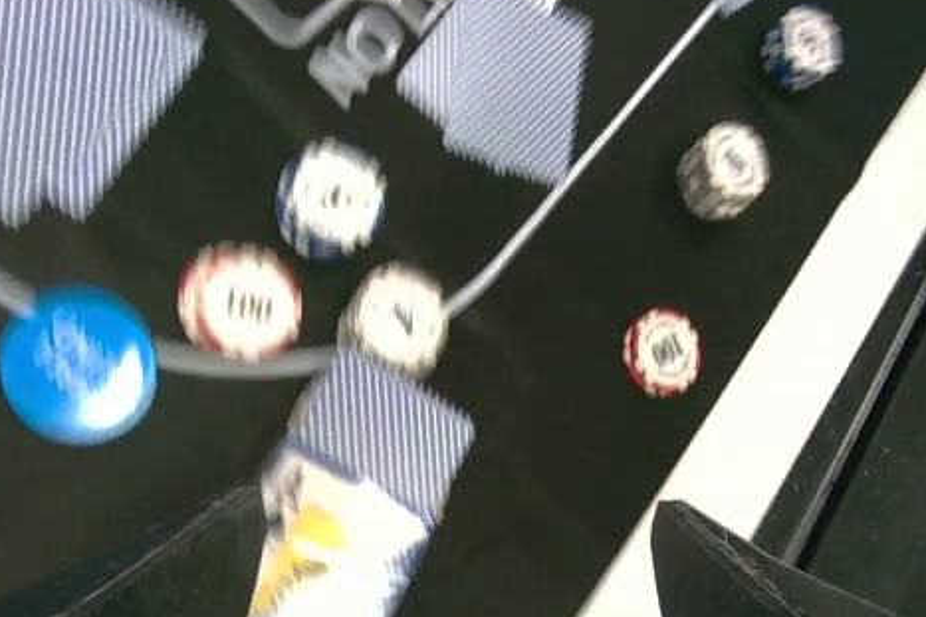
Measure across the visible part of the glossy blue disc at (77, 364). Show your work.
Real size ≈ 5.7 cm
Opposite edges: (77, 286), (77, 445)
Apparent size = 445 - 286 = 159 px
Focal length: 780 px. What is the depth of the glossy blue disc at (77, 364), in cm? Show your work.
Distance from the camera = focal length × real size / apparent size = 780 × 5.7 / 159 = 28.0 cm
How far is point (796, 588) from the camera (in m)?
0.098
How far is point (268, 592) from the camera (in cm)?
27.5
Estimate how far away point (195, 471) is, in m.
0.288
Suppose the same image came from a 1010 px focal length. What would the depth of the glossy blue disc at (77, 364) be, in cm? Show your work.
Distance from the camera = focal length × real size / apparent size = 1010 × 5.7 / 159 = 36.2 cm
